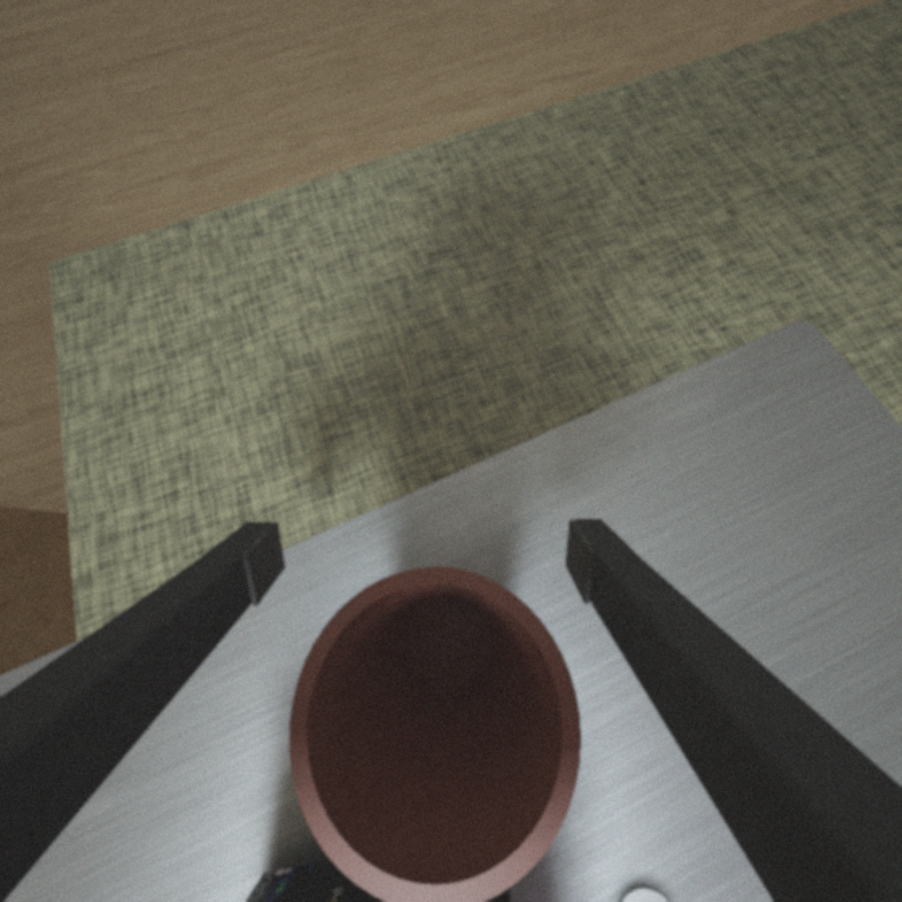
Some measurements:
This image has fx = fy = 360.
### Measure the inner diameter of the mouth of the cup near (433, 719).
51 mm.

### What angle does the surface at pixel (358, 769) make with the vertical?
3 deg.

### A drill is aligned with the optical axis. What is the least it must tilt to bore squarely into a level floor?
16 deg.

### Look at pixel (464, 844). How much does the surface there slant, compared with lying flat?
89 deg.

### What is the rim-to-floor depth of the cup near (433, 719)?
73 mm.

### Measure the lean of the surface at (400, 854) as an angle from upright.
1 deg.

